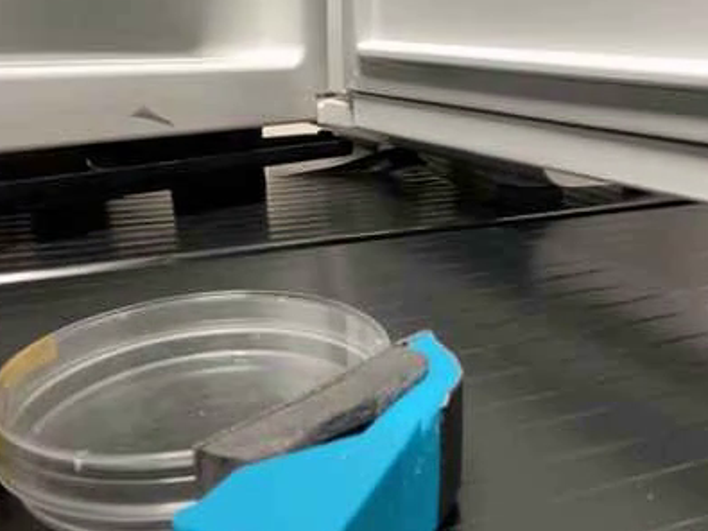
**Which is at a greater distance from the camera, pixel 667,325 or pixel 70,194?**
Pixel 70,194

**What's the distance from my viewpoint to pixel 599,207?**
About 0.417 metres

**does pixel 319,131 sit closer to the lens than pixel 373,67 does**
No

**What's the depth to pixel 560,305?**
About 0.290 metres

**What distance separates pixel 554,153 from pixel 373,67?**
About 0.136 metres

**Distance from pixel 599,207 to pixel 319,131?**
About 0.179 metres

